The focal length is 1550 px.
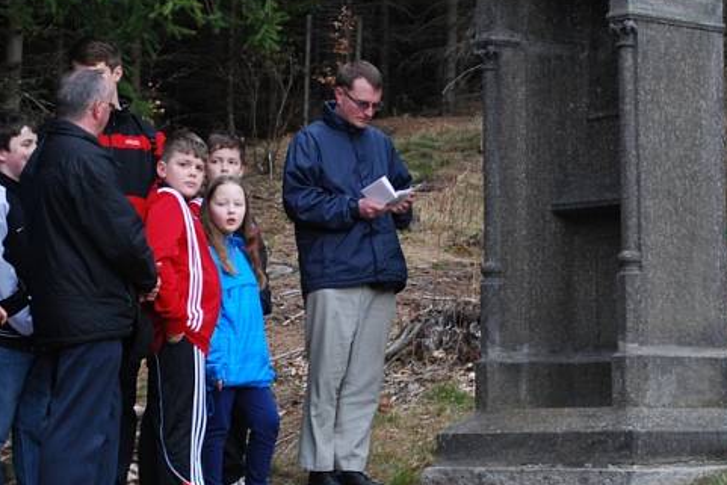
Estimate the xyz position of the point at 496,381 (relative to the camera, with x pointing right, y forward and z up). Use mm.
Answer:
(660, 7716, -690)

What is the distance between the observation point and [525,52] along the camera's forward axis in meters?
7.91

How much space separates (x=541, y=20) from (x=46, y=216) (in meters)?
3.10

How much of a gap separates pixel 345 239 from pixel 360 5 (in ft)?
72.5

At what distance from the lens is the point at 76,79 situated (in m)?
6.13

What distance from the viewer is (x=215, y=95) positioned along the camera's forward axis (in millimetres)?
27447

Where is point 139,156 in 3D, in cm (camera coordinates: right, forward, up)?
(-99, 684, 38)

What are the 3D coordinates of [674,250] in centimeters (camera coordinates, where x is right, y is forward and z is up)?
(145, 725, -3)

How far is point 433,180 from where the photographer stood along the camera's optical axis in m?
17.9

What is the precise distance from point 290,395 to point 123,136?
11.5ft

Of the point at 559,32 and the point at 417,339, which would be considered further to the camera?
the point at 417,339

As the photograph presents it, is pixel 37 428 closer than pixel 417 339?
Yes

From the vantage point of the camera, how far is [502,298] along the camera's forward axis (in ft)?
25.6

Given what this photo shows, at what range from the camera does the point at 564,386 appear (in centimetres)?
787

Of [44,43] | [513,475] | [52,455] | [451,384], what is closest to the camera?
[52,455]

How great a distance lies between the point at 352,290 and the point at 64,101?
1930 millimetres

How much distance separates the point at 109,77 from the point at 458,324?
4.07 meters

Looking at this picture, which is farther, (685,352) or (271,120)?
(271,120)

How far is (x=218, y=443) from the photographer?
6.83 meters

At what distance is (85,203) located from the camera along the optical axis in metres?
5.93

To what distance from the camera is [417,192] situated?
55.6 ft

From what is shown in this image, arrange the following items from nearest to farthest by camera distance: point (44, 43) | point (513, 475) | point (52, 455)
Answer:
point (52, 455) < point (513, 475) < point (44, 43)

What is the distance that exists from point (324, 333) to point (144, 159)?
1.24m
